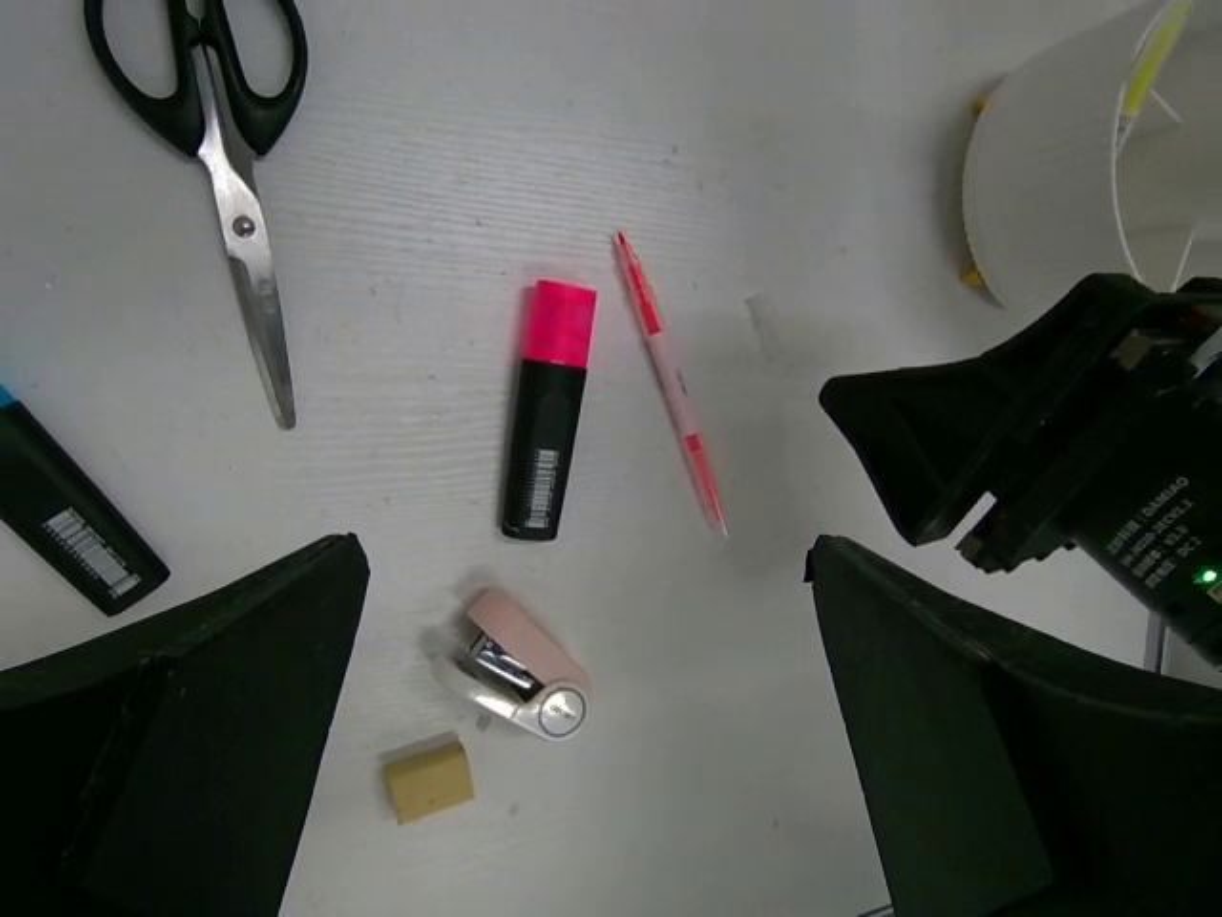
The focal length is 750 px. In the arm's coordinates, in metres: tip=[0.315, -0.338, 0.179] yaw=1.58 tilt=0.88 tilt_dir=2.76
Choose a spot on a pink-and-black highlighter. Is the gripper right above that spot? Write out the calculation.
Pink-and-black highlighter: pixel (558, 335)
Going straight down, the gripper lands at: (428, 476)
Gap right in the picture ≈ 0.049 m
Gap up in the picture ≈ 0.056 m
Picture right, in the arm's axes = (cos(yaw), sin(yaw)) = (cos(1.58), sin(1.58)) = (-0.009, 1.000)
Picture up, in the arm's axes = (-sin(yaw), cos(yaw)) = (-1.000, -0.009)
Move = gap right * picture right + gap up * picture up = 0.049 * (-0.009, 1.000) + 0.056 * (-1.000, -0.009) = (-0.056, 0.048) m
Target = tip + move = (0.315, -0.338) + (-0.056, 0.048) = (0.259, -0.290) m
Distance to move = sqrt((-0.056)^2 + 0.048^2) = 0.074 m
Lined up (within 0.02 m)? 0.074 >= 0.02, so no
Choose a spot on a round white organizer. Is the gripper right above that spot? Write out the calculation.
Round white organizer: pixel (1062, 209)
Going straight down, the gripper lands at: (428, 476)
Gap right in the picture ≈ 0.262 m
Gap up in the picture ≈ 0.113 m
Picture right, in the arm's axes = (cos(yaw), sin(yaw)) = (cos(1.58), sin(1.58)) = (-0.009, 1.000)
Picture up, in the arm's axes = (-sin(yaw), cos(yaw)) = (-1.000, -0.009)
Move = gap right * picture right + gap up * picture up = 0.262 * (-0.009, 1.000) + 0.113 * (-1.000, -0.009) = (-0.115, 0.261) m
Target = tip + move = (0.315, -0.338) + (-0.115, 0.261) = (0.200, -0.077) m
Distance to move = sqrt((-0.115)^2 + 0.261^2) = 0.285 m
Lined up (within 0.02 m)? 0.285 >= 0.02, so no
